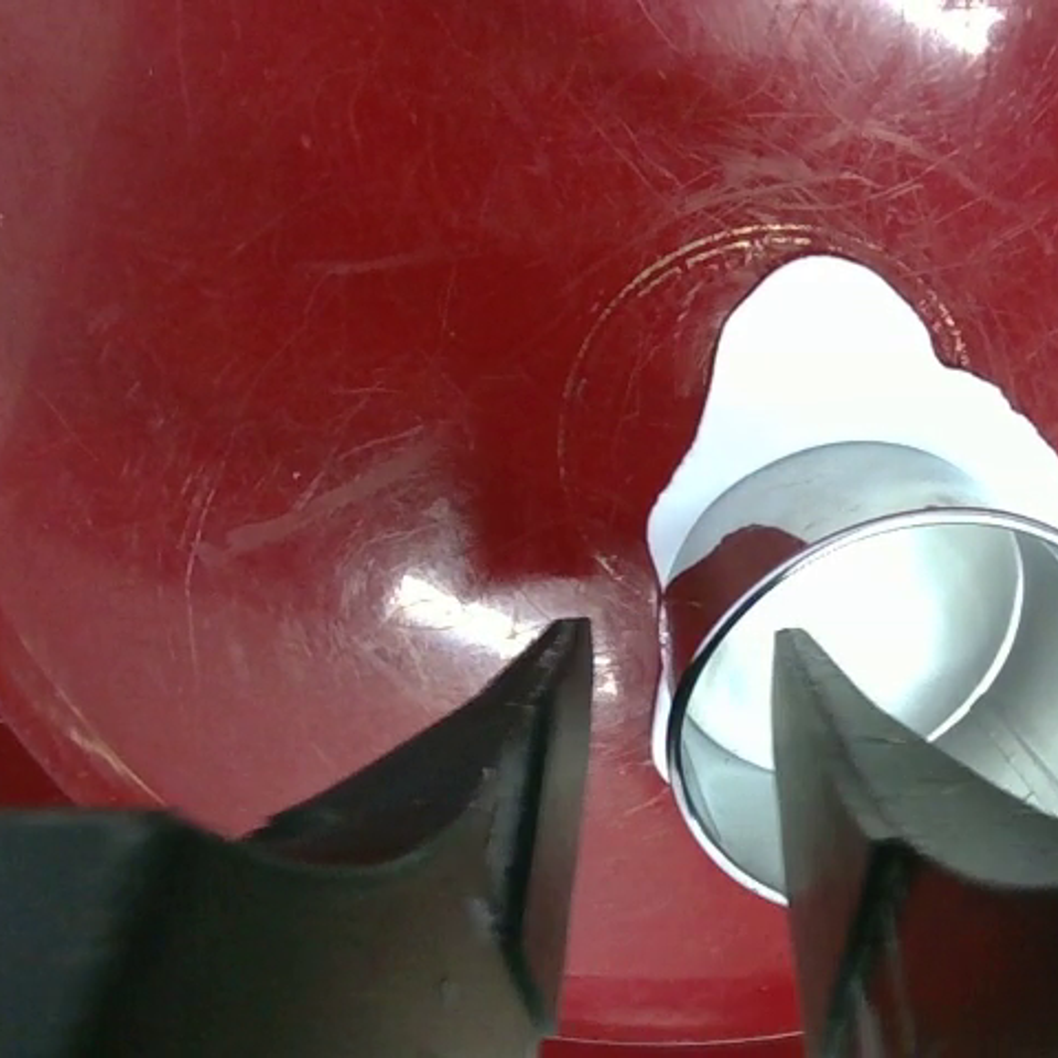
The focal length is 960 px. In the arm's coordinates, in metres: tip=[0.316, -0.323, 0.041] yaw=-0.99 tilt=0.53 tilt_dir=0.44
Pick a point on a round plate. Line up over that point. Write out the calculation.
Round plate: pixel (166, 333)
Where the gripper would land: (674, 649)
Offset right in the picture ≈ -0.078 m
Offset up in the picture ≈ 0.047 m
Picture right, in the arm's axes = (cos(yaw), sin(yaw)) = (cos(-0.99), sin(-0.99)) = (0.549, -0.836)
Picture up, in the arm's axes = (-sin(yaw), cos(yaw)) = (0.836, 0.549)
Move = offset right · picture right + offset up · picture up = -0.078 · (0.549, -0.836) + 0.047 · (0.836, 0.549) = (-0.004, 0.091) m
Target = tip + move = (0.316, -0.323) + (-0.004, 0.091) = (0.312, -0.232) m
Length of the move = √((-0.004)² + 0.091²) = 0.091 m
Lined up before moving (within 0.02 m)? 0.091 ≥ 0.02, so no
